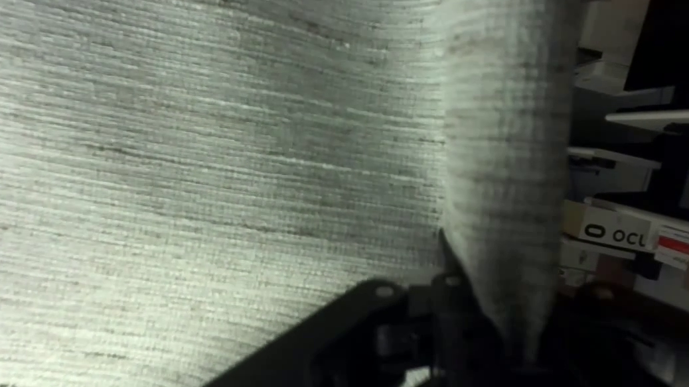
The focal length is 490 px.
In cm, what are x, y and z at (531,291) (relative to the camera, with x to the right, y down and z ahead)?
(4.6, 2.4, 11.6)

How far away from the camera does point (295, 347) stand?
100 mm

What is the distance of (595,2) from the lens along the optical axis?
6.749ft

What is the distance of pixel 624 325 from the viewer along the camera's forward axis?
10.8 centimetres

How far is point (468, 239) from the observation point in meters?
0.127

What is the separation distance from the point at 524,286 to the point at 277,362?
62 millimetres

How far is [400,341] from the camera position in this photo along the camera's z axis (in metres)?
0.121

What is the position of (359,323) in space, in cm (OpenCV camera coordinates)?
(0.3, 2.9, 10.7)

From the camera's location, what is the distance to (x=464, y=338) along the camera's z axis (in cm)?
9.5

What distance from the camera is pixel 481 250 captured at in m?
0.123

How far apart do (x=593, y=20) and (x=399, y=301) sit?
7.773 ft

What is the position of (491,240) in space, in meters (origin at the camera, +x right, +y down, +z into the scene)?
(0.037, 0.012, 0.122)

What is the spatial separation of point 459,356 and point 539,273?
0.129 feet

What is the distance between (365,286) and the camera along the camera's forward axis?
12.2 cm

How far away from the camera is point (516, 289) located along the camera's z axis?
118mm
